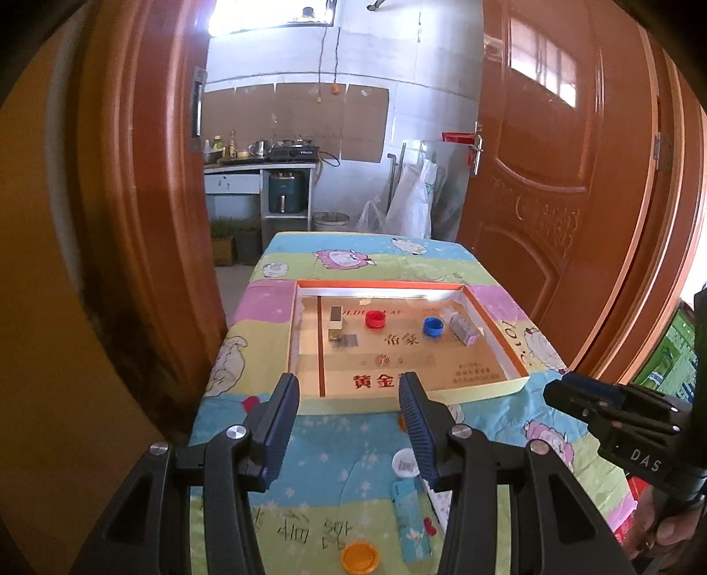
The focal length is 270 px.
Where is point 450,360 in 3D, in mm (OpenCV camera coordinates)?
(136, 70, 350)

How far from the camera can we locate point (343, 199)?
2.100 m

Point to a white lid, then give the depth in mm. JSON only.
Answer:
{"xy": [404, 462], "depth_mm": 223}

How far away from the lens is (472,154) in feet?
3.205

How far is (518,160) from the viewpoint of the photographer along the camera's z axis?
711 mm

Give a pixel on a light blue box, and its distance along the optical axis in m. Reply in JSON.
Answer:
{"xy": [411, 513], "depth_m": 0.180}

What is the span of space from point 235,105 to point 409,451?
2441 mm

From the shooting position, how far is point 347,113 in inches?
68.22

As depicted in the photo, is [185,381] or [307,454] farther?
[185,381]

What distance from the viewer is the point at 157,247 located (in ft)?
0.638

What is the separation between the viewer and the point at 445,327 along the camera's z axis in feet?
1.321

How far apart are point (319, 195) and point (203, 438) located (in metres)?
2.108

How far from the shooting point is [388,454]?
0.787ft

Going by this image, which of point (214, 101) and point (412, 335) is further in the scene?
point (214, 101)

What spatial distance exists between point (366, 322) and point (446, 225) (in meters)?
1.497

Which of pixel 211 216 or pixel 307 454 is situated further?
pixel 211 216

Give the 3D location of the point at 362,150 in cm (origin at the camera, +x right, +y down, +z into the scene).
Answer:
(9.5, -127.5, 191.9)

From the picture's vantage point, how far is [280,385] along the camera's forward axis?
0.107m

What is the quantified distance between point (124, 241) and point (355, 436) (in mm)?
280
